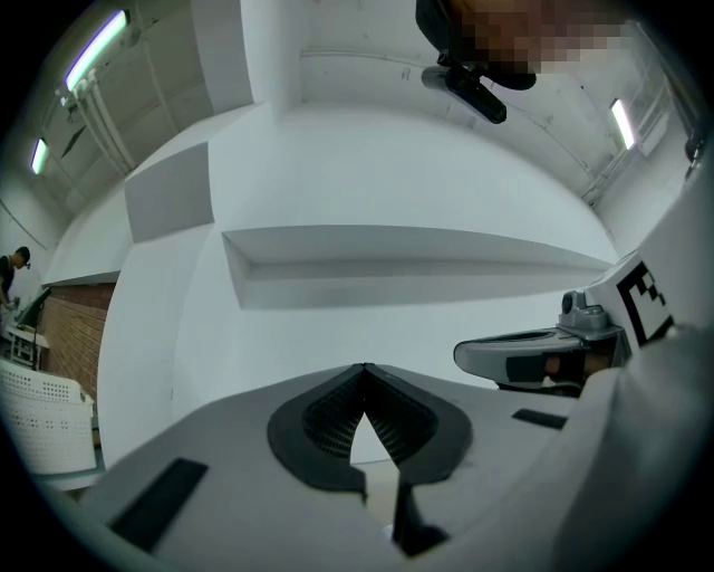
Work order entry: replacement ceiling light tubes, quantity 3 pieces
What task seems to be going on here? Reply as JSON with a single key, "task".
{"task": "unclear; the gripper is facing a white wall and holds no visible object"}
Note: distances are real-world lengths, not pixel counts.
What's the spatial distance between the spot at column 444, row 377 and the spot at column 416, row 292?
25.0 cm
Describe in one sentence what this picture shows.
A fisheye view past a gripper's black jaws shows a white wall with a long recess, with ceiling lights above and a person and a white perforated basket at the left.
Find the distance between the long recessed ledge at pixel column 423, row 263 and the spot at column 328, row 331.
That's roughly 36.0 cm.
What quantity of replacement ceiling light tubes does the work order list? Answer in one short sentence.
The work order lists 3 pieces.
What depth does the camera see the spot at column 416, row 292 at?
Close to 48.3 cm.
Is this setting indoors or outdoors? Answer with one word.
Indoors
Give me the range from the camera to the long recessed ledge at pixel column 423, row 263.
It's 52.5 cm away.
